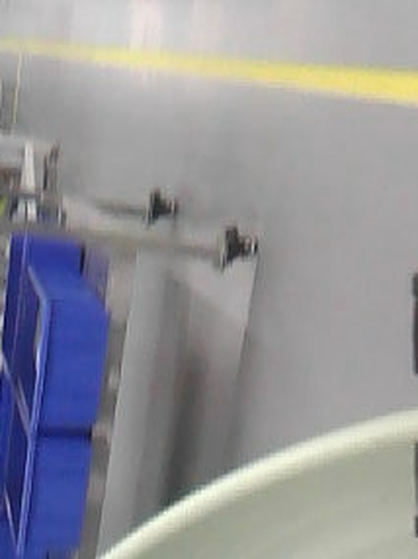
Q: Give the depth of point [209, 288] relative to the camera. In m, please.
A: 2.83 m
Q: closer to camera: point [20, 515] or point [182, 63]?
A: Point [20, 515]
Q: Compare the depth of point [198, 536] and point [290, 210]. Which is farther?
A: Point [290, 210]
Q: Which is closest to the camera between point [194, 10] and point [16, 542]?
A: Point [16, 542]
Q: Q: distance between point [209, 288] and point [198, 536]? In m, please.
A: 2.69 m
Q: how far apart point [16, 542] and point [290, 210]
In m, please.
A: 1.07 m
